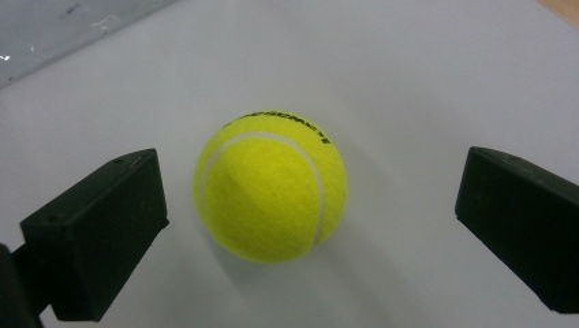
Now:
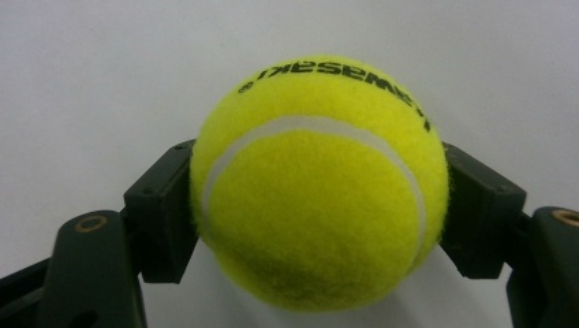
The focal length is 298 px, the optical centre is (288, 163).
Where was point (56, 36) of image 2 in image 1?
[99, 101]
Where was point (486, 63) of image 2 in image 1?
[390, 125]
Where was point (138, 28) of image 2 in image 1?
[159, 98]
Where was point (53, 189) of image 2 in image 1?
hidden
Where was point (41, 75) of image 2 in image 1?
[84, 127]
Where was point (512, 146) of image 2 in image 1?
[410, 176]
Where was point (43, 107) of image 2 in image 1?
[81, 148]
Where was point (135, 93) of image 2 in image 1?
[153, 140]
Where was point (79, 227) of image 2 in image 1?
on the gripper
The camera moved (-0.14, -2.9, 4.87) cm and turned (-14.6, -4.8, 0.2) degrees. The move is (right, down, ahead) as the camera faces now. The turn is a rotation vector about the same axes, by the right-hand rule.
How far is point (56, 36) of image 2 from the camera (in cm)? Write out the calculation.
Same point in image 1: (99, 101)
Lens distortion: small
Without the rotation = (99, 101) rotated by (14.6, 4.8, -0.2) degrees = (117, 22)
Disparity in x = 117 - 56 = 61 px
Pixels from centre = 117 - 288 = -171 px
Depth = (focal length * move right - pixels from centre * move ahead) / disparity = (298 * (-0.14) - (-171) * 4.87) / 61 = (-41.72 - (-832.77)) / 61 = 791.05 / 61 = 13.0 cm
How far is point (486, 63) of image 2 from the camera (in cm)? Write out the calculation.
Same point in image 1: (390, 125)
Lens distortion: small
Without the rotation = (390, 125) rotated by (14.6, 4.8, -0.2) degrees = (427, 40)
Disparity in x = 427 - 486 = -59 px
Pixels from centre = 427 - 288 = 139 px
Depth = (focal length * move right - pixels from centre * move ahead) / disparity = (298 * (-0.14) - 139 * 4.87) / (-59) = (-41.72 - 676.93) / (-59) = -718.65 / (-59) = 12.2 cm
